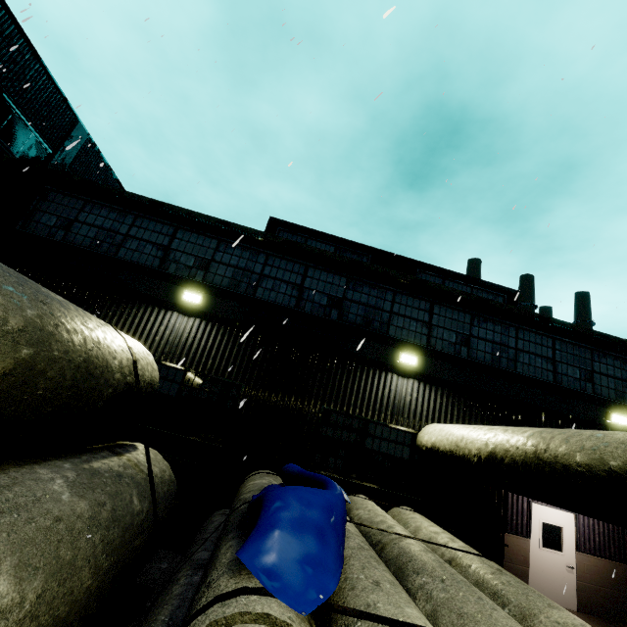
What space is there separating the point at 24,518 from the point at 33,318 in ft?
5.37

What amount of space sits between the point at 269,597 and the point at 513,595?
3356mm

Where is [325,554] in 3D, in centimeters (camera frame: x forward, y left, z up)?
(268, -10, -206)

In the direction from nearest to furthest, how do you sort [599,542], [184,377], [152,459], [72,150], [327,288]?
[152,459]
[184,377]
[327,288]
[599,542]
[72,150]

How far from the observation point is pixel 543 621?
3219 millimetres

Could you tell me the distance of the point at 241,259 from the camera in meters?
8.99

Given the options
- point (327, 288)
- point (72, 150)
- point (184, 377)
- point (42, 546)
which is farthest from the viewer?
point (72, 150)

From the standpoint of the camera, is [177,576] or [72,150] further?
[72,150]

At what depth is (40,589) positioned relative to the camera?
88.3 inches

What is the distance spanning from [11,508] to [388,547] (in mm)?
4357

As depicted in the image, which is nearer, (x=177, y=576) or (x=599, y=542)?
(x=177, y=576)

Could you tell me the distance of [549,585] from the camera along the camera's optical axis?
9.12 meters

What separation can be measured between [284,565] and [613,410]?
430 inches

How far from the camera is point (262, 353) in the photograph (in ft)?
26.6

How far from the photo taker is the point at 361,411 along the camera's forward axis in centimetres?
796

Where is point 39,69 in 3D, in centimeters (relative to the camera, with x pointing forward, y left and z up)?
(1442, 1260, 1124)

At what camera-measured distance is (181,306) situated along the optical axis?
8195 millimetres

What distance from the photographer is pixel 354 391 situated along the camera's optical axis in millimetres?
8102

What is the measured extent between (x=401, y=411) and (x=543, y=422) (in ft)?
13.2

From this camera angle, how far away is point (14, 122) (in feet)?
46.3

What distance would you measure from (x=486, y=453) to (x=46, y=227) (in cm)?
1170

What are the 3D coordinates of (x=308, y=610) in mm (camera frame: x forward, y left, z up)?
(2059, 35, -1952)

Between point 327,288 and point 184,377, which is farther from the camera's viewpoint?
point 327,288
